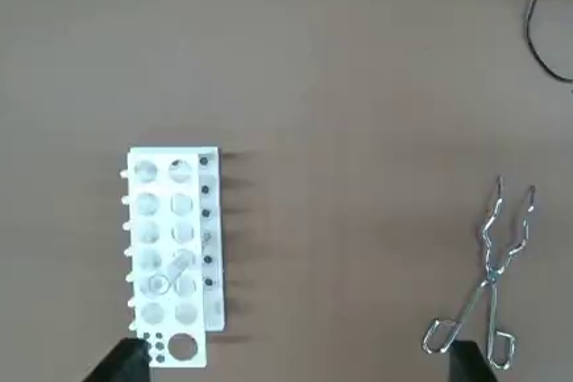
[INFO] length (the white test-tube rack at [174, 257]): 22.4 cm
